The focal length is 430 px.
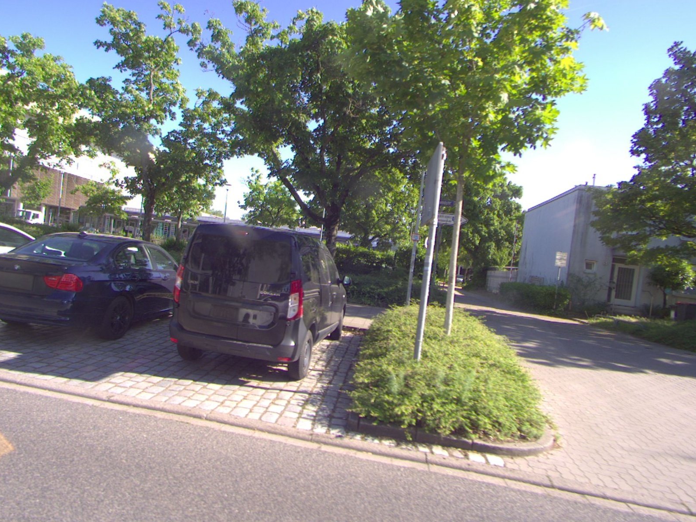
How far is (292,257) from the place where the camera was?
485cm

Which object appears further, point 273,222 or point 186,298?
point 273,222

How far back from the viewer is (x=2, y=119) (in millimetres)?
16721

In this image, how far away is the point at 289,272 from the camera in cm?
484

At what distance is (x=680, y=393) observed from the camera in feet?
23.8

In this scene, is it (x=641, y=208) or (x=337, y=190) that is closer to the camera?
(x=337, y=190)

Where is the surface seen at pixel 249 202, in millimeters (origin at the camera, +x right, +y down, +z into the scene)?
(-7861, -4404, 33637)

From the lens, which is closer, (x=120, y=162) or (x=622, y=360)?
(x=622, y=360)

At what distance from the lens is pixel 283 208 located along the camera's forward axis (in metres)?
35.5

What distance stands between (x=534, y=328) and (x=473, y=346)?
924cm

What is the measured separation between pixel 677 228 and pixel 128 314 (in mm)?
18600

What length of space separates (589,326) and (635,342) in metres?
4.77

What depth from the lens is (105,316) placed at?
18.9ft

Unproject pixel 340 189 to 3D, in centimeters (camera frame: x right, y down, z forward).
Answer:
(-27, -230, 1452)

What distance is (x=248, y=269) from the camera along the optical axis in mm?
4886

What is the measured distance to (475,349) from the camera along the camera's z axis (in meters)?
5.67

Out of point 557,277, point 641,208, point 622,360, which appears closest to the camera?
point 622,360

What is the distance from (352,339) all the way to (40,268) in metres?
5.34

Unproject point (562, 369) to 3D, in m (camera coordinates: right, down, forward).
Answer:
(3.81, 1.86, 7.81)

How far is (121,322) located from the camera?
6071mm

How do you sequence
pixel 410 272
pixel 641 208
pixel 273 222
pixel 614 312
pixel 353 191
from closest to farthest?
pixel 353 191 < pixel 410 272 < pixel 641 208 < pixel 614 312 < pixel 273 222

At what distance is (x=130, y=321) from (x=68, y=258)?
1221 mm

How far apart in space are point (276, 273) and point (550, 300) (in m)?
20.0
